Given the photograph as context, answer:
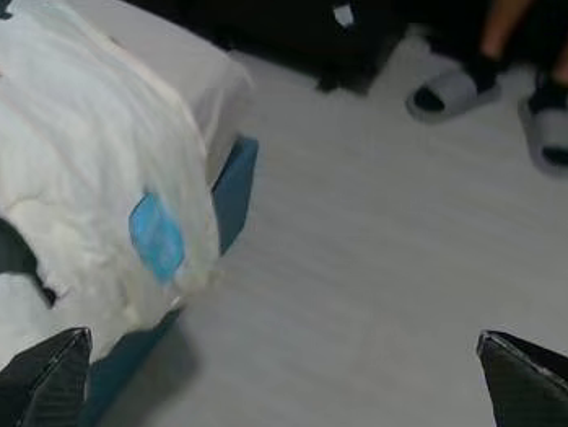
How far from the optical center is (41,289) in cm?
48.6

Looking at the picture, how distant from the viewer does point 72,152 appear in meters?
0.565

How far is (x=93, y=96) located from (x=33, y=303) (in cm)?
22.8

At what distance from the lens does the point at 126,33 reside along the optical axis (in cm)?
77.7

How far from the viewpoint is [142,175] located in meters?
0.606

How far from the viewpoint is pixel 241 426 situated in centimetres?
97.9

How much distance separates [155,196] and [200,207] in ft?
0.301

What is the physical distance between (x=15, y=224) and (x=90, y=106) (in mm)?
157

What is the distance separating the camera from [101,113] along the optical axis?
2.003 ft

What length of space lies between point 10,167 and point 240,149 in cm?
60.8

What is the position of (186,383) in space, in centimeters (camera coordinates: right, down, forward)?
(-15.6, 27.1, 102.4)

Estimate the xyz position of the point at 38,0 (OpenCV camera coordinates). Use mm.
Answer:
(-265, -229, 706)

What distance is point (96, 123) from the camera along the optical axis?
0.599 m

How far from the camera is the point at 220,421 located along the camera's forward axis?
3.214ft

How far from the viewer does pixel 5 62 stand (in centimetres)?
61.5

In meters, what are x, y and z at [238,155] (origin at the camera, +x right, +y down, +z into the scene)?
(-0.077, -0.094, 1.096)
